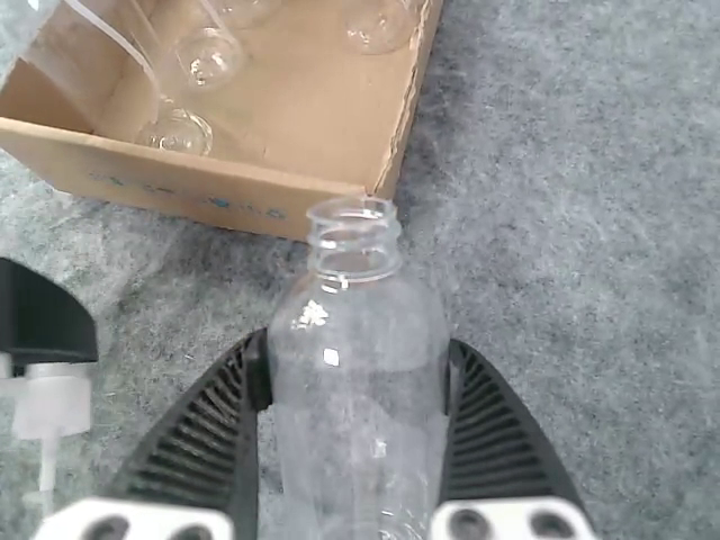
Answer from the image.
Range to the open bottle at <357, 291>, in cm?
I'd say 12.0 cm.

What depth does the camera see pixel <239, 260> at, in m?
Approximately 0.227 m.

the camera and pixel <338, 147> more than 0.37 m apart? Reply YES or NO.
NO

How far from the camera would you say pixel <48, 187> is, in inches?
Approximately 10.0 in.

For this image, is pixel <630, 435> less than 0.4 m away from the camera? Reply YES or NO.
YES

